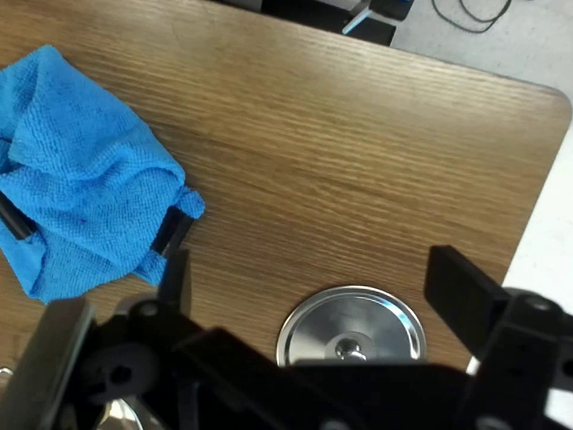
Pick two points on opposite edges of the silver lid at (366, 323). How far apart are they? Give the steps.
Physical size ≈ 9.0 cm
Edges: (282, 327), (418, 321)
Apparent size = √((418 − 282)² + (327 − 321)²) = 136 px
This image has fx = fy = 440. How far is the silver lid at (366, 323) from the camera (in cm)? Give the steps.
Depth = focal length × physical size / apparent size = 440 × 9.0 / 136 = 29.1 cm
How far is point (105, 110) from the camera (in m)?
0.246
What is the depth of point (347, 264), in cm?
28.5
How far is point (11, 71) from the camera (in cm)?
26.1
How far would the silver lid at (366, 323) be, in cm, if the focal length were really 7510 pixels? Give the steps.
Depth = focal length × physical size / apparent size = 7510 × 9.0 / 136 = 497.0 cm
